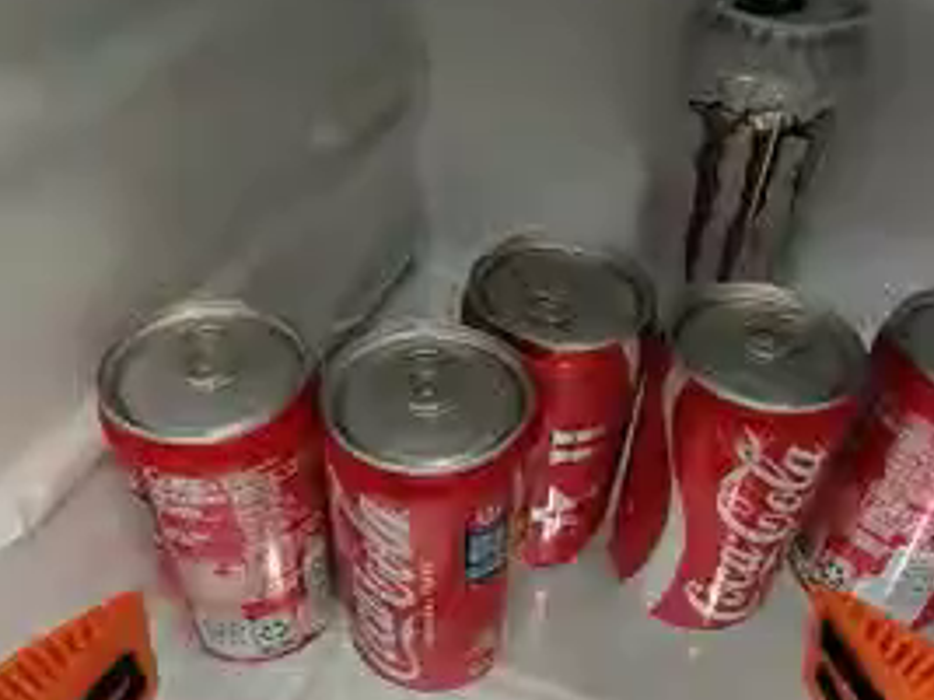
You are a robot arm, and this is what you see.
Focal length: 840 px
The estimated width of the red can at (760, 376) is 51 millimeters.
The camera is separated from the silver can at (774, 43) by 263 millimeters.
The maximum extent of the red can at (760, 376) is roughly 105 millimeters.
